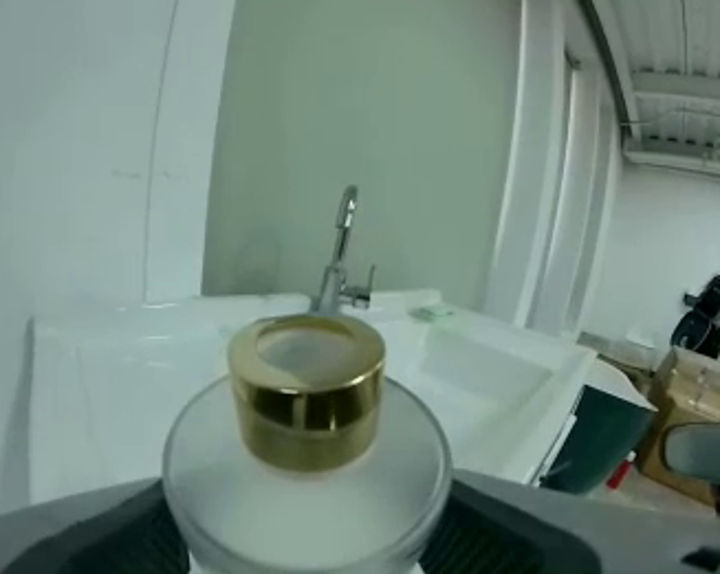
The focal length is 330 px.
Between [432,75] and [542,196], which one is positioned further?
[542,196]

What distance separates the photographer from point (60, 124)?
0.322 m

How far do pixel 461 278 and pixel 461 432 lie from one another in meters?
1.012

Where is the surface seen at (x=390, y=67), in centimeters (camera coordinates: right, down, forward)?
(11.2, -66.8, 93.7)

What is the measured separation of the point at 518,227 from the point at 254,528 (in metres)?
1.940

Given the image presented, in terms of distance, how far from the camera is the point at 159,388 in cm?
33.9

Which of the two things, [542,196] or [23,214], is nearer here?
[23,214]

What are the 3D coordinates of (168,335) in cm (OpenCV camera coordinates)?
(-29.1, 7.2, 45.0)

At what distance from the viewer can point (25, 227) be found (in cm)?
31.4

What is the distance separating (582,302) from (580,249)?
905 millimetres

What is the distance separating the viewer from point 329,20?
74.7 centimetres

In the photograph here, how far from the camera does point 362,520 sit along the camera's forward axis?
0.056 meters

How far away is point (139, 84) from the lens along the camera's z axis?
0.388 metres

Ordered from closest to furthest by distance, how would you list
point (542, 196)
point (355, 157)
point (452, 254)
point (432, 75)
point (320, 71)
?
point (320, 71)
point (355, 157)
point (432, 75)
point (452, 254)
point (542, 196)

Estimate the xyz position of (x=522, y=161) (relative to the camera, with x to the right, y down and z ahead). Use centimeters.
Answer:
(88.1, -67.1, 171.2)

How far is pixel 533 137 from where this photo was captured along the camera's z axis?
5.473ft

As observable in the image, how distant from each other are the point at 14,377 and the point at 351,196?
610mm

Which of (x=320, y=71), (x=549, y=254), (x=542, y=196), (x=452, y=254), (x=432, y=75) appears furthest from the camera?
(x=549, y=254)

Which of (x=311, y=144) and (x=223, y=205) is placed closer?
(x=223, y=205)

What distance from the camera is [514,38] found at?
5.106 feet

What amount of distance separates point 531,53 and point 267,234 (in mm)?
1887

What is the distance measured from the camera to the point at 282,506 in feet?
0.178

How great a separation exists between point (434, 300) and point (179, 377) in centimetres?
83.2
